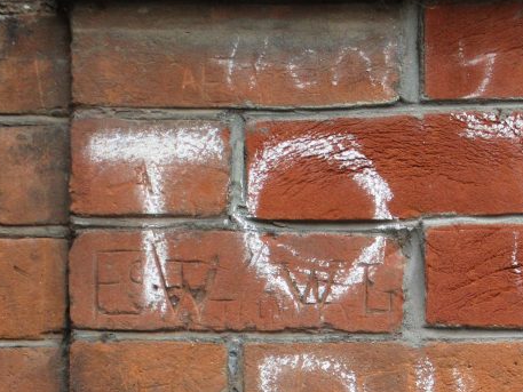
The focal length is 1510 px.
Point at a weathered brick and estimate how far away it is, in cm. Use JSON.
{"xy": [235, 280], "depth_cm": 101.6}
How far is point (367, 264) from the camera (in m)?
1.016
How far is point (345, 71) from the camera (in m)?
1.019
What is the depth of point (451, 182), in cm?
101.3
